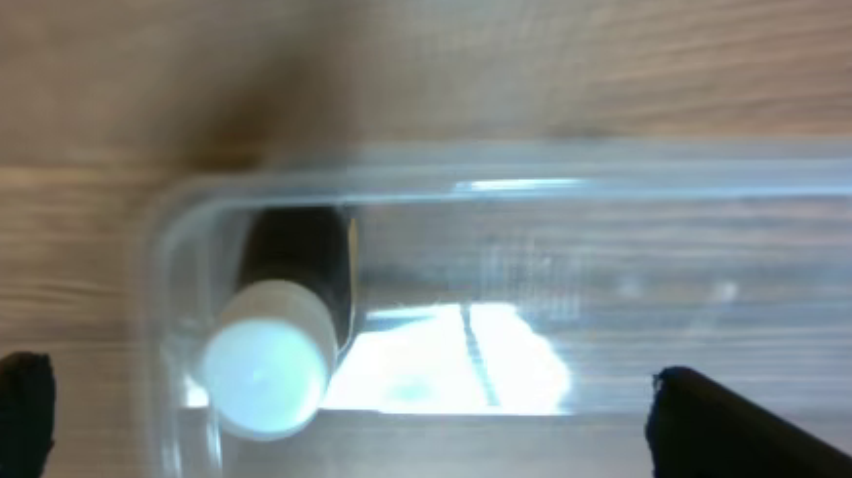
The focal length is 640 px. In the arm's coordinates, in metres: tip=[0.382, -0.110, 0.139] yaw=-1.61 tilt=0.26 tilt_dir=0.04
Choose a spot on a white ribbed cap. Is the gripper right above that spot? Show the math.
White ribbed cap: pixel (266, 365)
Going straight down, the gripper lands at: (356, 176)
Gap right in the picture ~ -0.017 m
Gap up in the picture ~ -0.017 m
Picture right, in the arm's axes = (cos(yaw), sin(yaw)) = (cos(-1.61), sin(-1.61)) = (-0.039, -0.999)
Picture up, in the arm's axes = (-sin(yaw), cos(yaw)) = (0.999, -0.039)
Move = gap right * picture right + gap up * picture up = -0.017 * (-0.039, -0.999) + (-0.017) * (0.999, -0.039) = (-0.016, 0.018) m
Target = tip + move = (0.382, -0.110) + (-0.016, 0.018) = (0.366, -0.092) m
Distance to move = sqrt((-0.016)**2 + 0.018**2) = 0.024 m
Lined up (within 0.02 m)? 0.024 >= 0.02, so no
